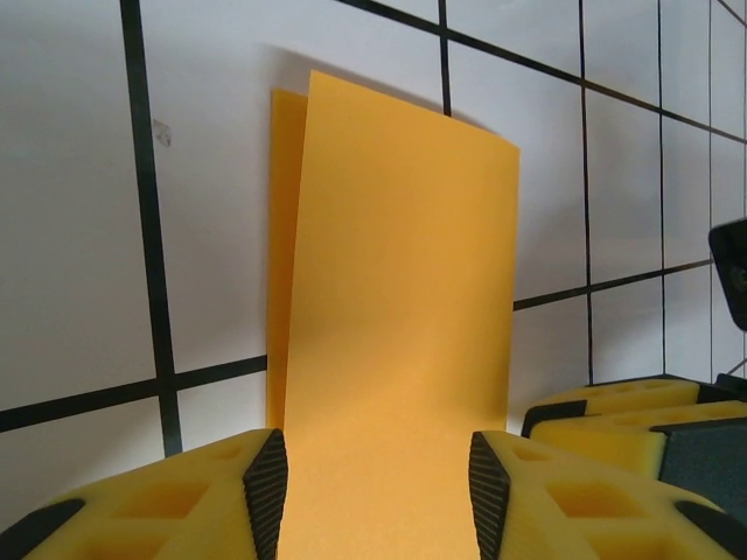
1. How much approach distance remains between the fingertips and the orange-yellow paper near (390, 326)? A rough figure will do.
2 inches.
